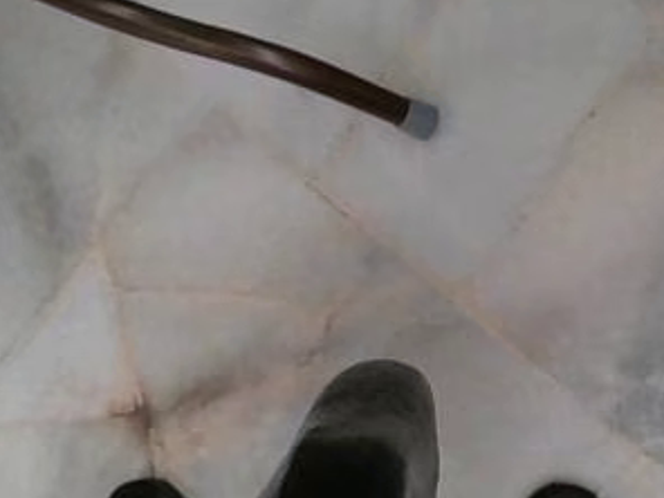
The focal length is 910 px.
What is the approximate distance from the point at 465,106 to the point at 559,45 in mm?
82

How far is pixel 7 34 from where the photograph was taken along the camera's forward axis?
0.804 meters

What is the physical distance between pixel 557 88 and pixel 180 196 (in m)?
0.302

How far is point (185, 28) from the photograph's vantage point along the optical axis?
615 millimetres

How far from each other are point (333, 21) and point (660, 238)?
0.991 ft

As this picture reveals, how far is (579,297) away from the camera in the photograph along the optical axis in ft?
2.085

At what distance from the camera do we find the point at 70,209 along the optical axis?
0.757 meters

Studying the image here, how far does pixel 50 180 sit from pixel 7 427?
0.659 feet

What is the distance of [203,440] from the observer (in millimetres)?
692

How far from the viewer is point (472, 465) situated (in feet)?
2.087

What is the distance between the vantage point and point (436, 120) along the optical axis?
2.249ft

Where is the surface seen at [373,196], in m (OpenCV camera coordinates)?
(0.033, -0.039, 0.690)

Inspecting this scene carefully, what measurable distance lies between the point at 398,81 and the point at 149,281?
0.813 feet

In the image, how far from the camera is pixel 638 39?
0.657 meters

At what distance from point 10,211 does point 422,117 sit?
13.73 inches

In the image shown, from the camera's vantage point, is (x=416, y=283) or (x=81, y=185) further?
(x=81, y=185)

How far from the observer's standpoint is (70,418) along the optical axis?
28.54 inches

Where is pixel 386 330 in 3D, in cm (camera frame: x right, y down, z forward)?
(4.2, 6.1, 66.9)

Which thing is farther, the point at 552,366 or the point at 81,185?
the point at 81,185

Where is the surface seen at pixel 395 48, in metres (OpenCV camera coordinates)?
(0.050, -0.153, 0.705)

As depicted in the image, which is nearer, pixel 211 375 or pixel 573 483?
pixel 573 483
